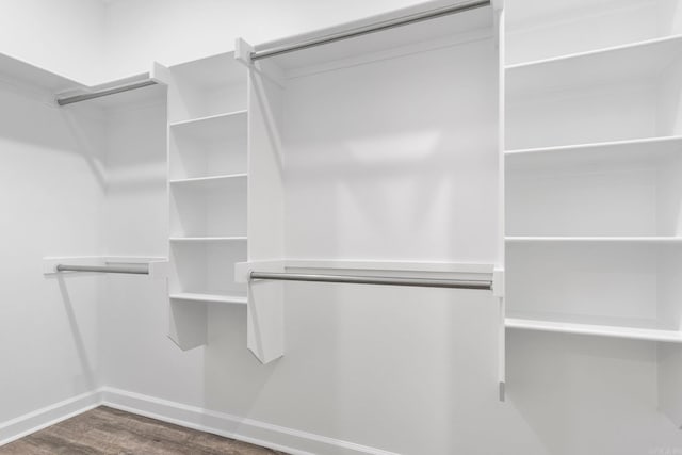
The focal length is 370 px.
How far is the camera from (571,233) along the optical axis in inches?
61.6

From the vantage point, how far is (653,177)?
1466mm

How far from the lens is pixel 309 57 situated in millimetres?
1933

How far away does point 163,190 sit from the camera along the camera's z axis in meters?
2.51

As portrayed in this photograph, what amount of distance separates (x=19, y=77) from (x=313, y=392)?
2517 mm

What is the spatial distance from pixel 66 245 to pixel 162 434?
138cm

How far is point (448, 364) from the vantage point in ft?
5.77

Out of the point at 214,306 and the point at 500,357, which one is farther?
the point at 214,306

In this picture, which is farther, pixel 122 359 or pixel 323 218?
pixel 122 359

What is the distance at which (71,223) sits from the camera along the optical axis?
254cm

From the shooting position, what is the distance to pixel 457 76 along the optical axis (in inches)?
69.5

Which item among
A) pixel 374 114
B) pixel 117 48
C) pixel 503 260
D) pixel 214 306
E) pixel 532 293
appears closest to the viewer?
pixel 503 260

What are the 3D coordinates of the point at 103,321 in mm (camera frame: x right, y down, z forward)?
(-1708, 676, 2699)

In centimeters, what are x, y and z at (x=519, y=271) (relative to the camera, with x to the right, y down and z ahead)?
(78, 19, 164)

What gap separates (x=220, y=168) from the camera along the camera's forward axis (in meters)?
2.30

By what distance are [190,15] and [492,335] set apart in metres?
2.63

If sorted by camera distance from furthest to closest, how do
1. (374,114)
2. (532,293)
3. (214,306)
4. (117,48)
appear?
1. (117,48)
2. (214,306)
3. (374,114)
4. (532,293)

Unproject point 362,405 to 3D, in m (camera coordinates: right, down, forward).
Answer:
(0.11, 0.91, 1.92)

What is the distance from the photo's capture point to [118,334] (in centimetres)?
264

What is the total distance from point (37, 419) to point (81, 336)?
523mm

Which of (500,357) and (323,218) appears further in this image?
(323,218)

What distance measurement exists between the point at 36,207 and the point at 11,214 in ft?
0.46

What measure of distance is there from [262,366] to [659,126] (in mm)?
2169
